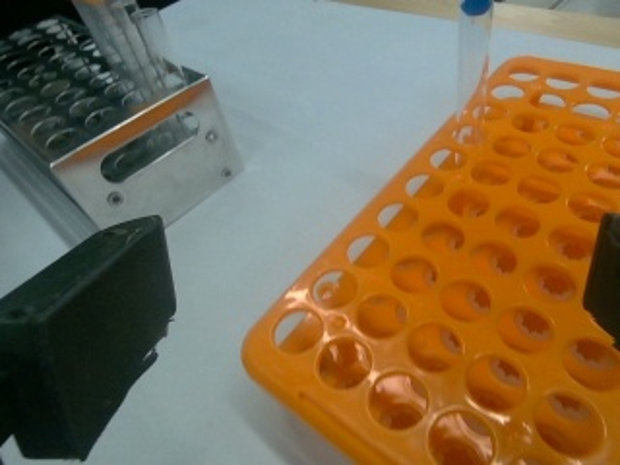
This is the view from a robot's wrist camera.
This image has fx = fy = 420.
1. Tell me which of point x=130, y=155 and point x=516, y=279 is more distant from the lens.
point x=130, y=155
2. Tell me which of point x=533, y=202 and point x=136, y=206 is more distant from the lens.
point x=136, y=206
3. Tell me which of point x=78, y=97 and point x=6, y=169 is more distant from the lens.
point x=6, y=169
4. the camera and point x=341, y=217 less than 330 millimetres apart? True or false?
True
